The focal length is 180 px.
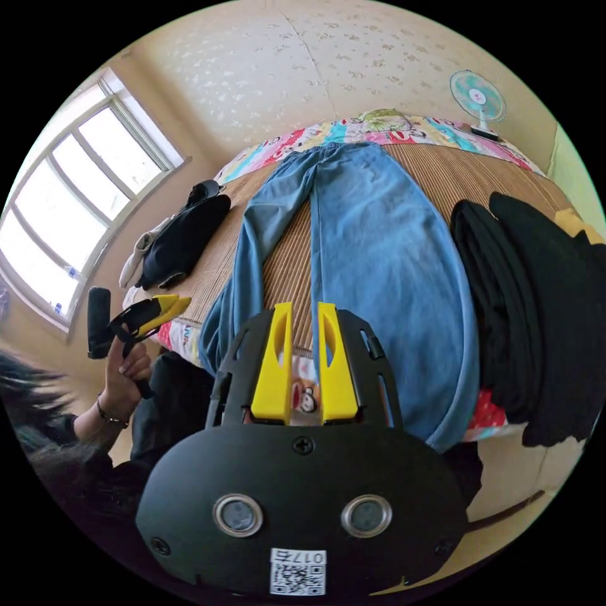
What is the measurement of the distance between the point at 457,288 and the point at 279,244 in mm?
361

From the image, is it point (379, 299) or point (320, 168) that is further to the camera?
point (320, 168)

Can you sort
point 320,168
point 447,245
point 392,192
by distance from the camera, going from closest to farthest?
1. point 447,245
2. point 392,192
3. point 320,168

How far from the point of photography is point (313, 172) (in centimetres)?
45.9

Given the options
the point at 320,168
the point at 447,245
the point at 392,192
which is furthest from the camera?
the point at 320,168

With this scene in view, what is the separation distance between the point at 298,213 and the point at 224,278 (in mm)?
255

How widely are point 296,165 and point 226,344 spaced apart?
26.16 inches

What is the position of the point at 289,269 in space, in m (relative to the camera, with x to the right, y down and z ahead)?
(-0.030, -0.079, 0.345)

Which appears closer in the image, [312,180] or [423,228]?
[423,228]

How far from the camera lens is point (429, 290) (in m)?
0.218

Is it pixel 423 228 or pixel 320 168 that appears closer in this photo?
pixel 423 228

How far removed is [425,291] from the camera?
8.67 inches

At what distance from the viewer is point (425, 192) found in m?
0.321

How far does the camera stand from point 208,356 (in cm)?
31.6

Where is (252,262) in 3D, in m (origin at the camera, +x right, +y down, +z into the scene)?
(-0.114, -0.103, 0.370)

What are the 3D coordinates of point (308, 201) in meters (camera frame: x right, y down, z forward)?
(0.013, -0.300, 0.437)

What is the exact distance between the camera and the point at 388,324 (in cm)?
21.7

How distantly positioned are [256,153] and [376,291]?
5.181 feet

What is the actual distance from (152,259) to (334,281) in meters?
0.579

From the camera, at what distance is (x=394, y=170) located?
0.391 metres

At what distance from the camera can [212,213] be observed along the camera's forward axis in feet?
1.877

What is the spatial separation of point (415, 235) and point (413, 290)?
119mm

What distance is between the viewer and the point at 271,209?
1.407 ft
